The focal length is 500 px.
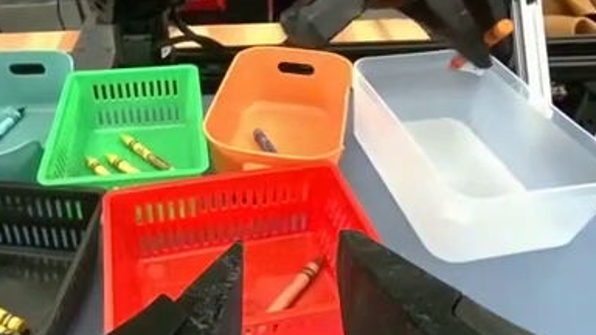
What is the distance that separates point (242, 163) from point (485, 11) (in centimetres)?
17.5

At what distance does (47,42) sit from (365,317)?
611 millimetres

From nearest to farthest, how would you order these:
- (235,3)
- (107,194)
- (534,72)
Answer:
1. (107,194)
2. (534,72)
3. (235,3)

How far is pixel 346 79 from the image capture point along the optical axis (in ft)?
1.455

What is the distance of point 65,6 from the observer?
2595mm

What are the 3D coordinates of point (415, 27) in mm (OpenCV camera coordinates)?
(148, -182, 673)

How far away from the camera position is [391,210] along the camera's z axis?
39.3 cm

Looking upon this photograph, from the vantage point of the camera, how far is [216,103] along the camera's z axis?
0.385 meters

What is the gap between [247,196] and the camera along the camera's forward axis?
33.1 centimetres

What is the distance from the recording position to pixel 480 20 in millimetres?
305

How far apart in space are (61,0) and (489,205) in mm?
2910

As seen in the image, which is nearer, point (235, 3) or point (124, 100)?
point (124, 100)

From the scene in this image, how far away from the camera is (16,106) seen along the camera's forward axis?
44.8cm

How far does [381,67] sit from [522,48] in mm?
147

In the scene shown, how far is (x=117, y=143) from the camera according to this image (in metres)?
0.426

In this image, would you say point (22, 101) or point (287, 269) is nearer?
point (287, 269)

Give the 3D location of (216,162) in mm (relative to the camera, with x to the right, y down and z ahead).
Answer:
(-59, -4, 356)

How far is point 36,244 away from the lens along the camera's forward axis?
323 millimetres

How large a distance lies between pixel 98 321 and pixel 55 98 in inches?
9.84

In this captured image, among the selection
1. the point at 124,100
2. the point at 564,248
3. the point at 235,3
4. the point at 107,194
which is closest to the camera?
the point at 107,194

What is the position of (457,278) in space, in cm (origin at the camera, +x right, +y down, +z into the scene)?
(10.3, 7.3, 34.7)

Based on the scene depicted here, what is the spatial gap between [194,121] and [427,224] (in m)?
0.184

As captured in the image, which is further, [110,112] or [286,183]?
[110,112]
